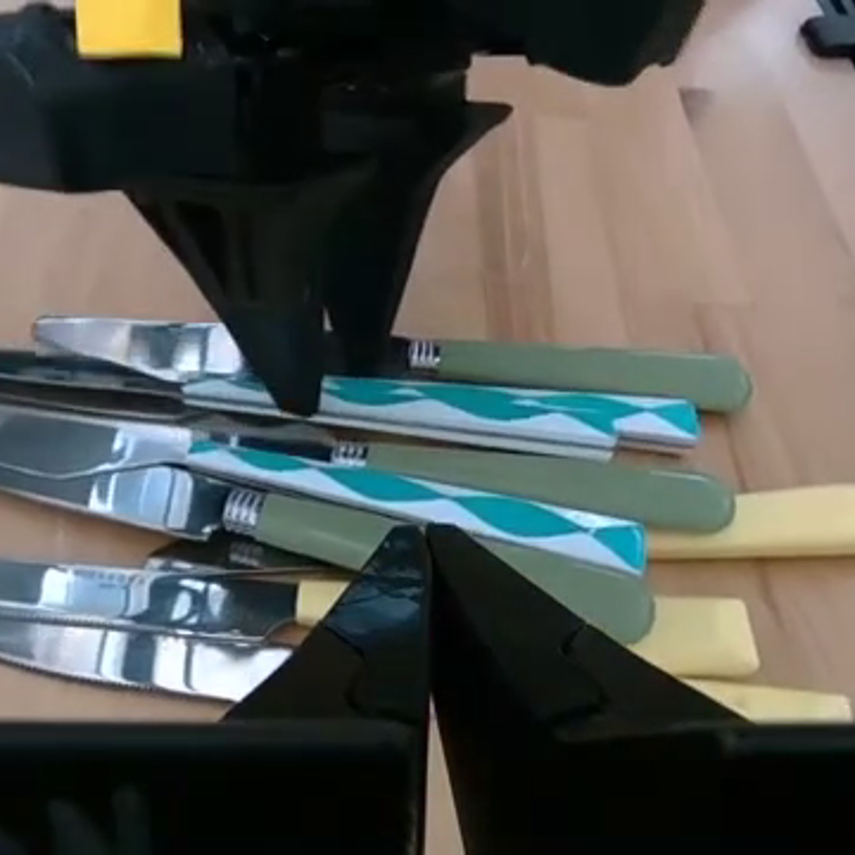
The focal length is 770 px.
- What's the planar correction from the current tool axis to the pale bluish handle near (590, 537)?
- The sideways and vertical offset from the gripper's axis to the pale bluish handle near (590, 537) is 5.1 centimeters to the right and 3.5 centimeters down.
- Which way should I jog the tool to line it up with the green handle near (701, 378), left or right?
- Right for the green handle near (701, 378).
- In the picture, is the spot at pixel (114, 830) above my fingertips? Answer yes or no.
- No.
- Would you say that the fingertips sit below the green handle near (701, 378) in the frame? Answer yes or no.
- Yes.
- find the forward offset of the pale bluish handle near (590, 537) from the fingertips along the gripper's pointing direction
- The pale bluish handle near (590, 537) is 7.6 centimeters ahead.
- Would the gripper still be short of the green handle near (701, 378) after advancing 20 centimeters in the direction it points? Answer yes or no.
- no
